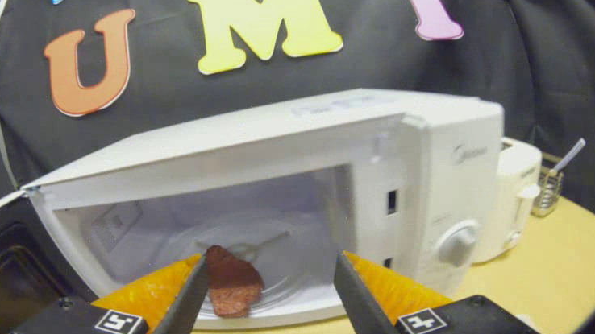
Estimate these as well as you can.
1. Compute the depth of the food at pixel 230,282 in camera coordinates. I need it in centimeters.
28
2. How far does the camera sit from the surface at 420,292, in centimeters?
9
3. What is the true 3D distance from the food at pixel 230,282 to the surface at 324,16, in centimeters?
67
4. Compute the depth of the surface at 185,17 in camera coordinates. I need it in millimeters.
492
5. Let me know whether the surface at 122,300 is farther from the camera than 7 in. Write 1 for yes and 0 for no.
0
